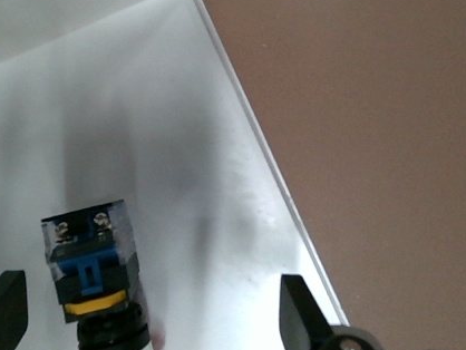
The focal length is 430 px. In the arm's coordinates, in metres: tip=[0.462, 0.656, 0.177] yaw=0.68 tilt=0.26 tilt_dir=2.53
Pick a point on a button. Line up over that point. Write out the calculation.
Button: pixel (99, 299)
Where the gripper would land: (167, 266)
Gap right in the image ≈ -0.023 m
Gap up in the image ≈ -0.006 m
Image right, in the arm's axes = (cos(yaw), sin(yaw)) = (cos(0.68), sin(0.68)) = (0.778, 0.629)
Image up, in the arm's axes = (-sin(yaw), cos(yaw)) = (-0.629, 0.778)
Move = gap right × image right + gap up × image up = -0.023 × (0.778, 0.629) + (-0.006) × (-0.629, 0.778) = (-0.014, -0.019) m
Target = tip + move = (0.462, 0.656) + (-0.014, -0.019) = (0.448, 0.637) m
Length of the move = √((-0.014)² + (-0.019)²) = 0.024 m
Lined up to begin with (within 0.02 m)? 0.024 ≥ 0.02, so no
